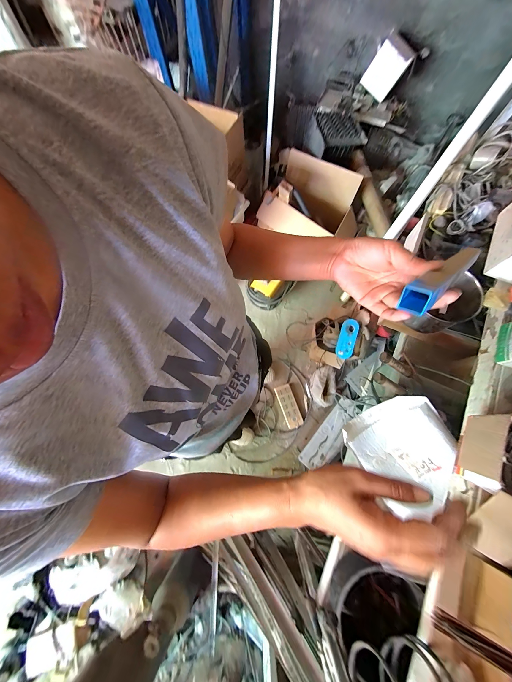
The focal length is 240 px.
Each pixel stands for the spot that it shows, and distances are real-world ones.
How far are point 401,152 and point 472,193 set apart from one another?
36.30 inches

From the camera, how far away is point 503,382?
0.445 meters

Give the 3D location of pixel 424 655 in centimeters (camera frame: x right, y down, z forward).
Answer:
(23.5, 44.0, 33.1)

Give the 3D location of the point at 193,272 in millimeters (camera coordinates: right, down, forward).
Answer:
(-57, -62, 216)

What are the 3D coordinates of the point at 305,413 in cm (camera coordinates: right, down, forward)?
(26.8, 39.3, 127.5)

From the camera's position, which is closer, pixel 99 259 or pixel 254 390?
pixel 99 259

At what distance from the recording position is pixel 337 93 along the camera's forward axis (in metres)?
1.396

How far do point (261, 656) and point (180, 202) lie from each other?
4.564 ft

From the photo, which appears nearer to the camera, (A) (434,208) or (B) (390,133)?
(A) (434,208)

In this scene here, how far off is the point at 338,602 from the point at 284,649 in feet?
0.890

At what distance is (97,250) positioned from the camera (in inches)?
6.13

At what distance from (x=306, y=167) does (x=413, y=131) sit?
761 millimetres

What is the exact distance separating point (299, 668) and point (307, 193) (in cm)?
196.3

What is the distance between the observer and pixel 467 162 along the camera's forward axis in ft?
3.091

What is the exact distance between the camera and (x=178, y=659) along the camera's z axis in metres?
0.925

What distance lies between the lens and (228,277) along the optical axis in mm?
254

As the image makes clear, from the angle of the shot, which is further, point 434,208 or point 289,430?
point 289,430

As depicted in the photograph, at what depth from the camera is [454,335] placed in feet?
2.563

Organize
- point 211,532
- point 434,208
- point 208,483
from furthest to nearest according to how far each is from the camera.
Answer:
point 434,208 → point 208,483 → point 211,532

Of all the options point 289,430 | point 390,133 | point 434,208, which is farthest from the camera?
point 390,133

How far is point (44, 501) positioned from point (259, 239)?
37.6 centimetres

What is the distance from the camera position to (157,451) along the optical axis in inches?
9.52

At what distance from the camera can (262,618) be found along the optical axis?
75.6cm
